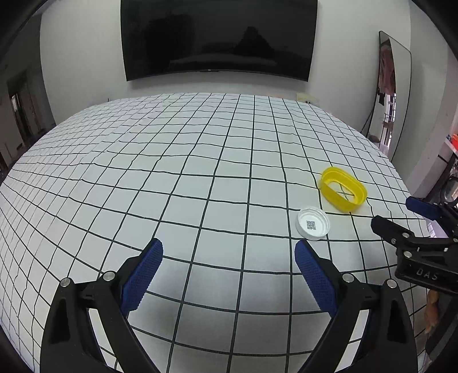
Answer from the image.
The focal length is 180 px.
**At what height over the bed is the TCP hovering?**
35 millimetres

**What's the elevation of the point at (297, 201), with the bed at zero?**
0 millimetres

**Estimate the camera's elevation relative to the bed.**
154 millimetres

